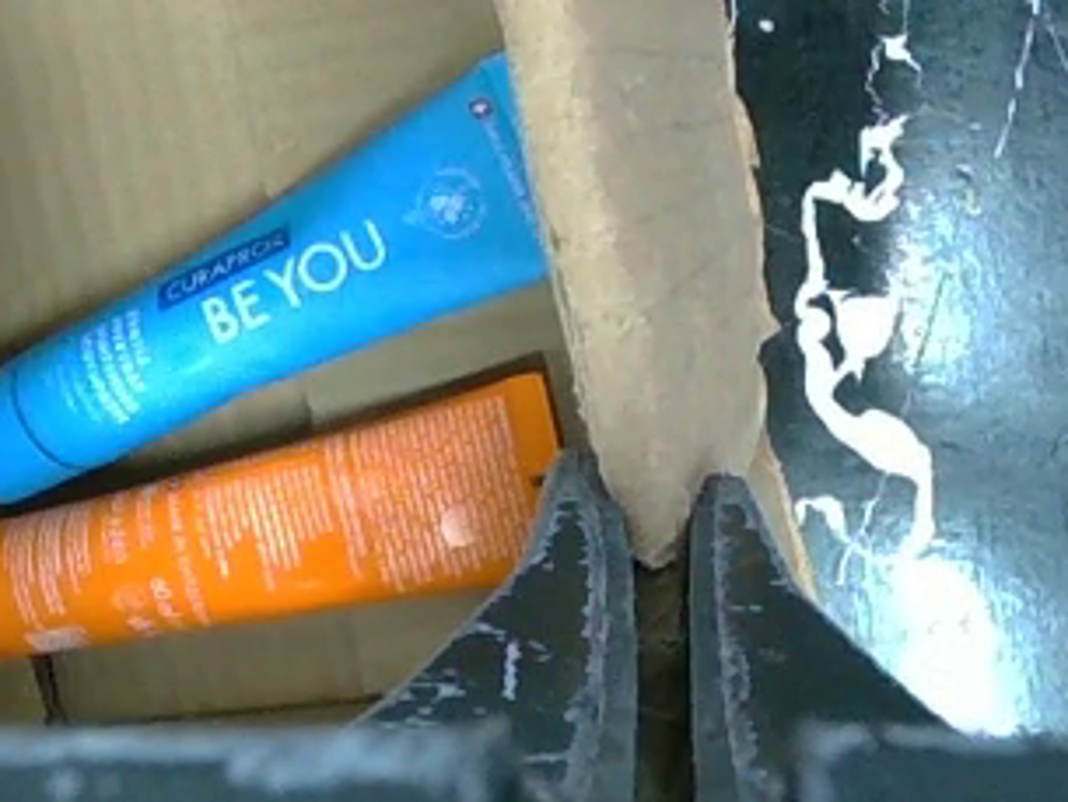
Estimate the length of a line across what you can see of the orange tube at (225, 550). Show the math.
Actual size ≈ 3.2 cm
Endpoints: (203, 471), (245, 619)
Apparent size = √((245 - 203)² + (619 - 471)²) = 154 px
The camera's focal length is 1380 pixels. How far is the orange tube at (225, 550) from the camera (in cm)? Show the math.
Depth = focal length · actual size / apparent size = 1380 · 3.2 / 154 = 28.7 cm
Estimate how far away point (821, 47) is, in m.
0.30
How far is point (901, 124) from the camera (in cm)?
29.7
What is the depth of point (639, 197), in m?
0.13
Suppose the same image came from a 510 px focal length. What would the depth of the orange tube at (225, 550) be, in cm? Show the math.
Depth = focal length · actual size / apparent size = 510 · 3.2 / 154 = 10.6 cm
